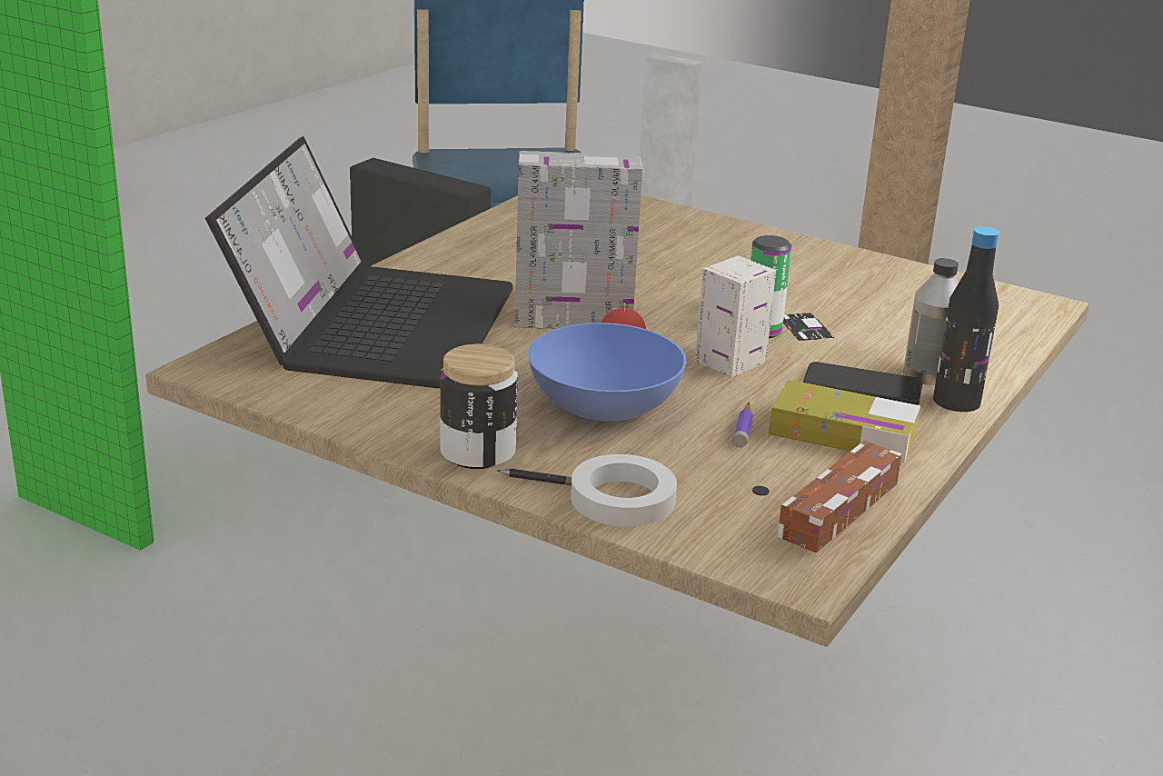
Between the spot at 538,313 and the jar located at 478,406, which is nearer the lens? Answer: jar located at 478,406
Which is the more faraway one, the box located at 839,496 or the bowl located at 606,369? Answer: bowl
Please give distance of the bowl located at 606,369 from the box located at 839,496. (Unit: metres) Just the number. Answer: 0.4
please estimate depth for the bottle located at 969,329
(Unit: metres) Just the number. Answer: 1.8
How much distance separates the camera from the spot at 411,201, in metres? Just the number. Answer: 3.2
